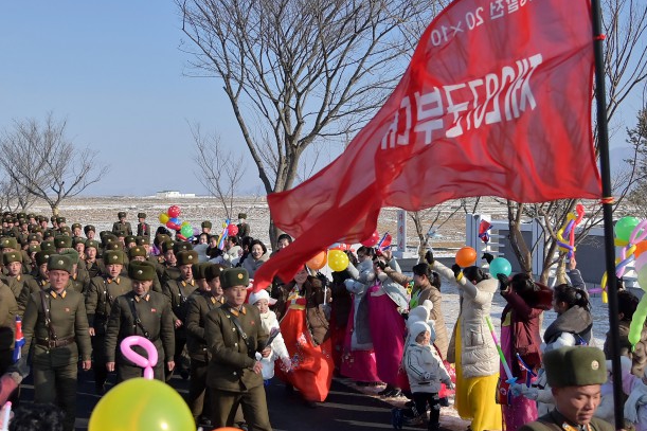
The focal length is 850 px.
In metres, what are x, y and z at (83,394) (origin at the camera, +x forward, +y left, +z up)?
(10.55, 2.98, -2.22)

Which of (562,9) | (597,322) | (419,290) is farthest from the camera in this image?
(597,322)

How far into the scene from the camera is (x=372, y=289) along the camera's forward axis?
10327mm

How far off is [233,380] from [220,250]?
9.02 m

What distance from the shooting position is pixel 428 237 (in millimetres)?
13779

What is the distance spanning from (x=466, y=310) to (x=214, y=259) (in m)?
7.46

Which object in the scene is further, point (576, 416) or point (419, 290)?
point (419, 290)

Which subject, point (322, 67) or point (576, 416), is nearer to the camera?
point (576, 416)

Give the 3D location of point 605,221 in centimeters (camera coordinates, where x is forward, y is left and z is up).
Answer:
(334, -110, -3)

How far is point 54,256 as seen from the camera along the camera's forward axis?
27.6 ft

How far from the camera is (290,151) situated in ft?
53.9

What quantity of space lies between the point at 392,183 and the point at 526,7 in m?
1.20

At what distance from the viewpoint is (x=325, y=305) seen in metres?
11.8

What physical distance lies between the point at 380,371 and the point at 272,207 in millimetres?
5278

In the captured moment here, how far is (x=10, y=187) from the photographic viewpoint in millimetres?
42176

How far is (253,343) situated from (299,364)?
284cm

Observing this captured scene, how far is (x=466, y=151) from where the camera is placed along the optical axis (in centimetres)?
444

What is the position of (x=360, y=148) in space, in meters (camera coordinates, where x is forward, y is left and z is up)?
(5.07, -0.22, 0.39)

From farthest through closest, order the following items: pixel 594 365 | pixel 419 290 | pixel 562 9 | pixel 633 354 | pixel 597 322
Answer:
pixel 597 322
pixel 419 290
pixel 633 354
pixel 562 9
pixel 594 365

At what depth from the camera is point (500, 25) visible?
4.31 m

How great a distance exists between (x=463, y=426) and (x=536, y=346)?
163cm

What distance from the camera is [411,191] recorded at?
186 inches
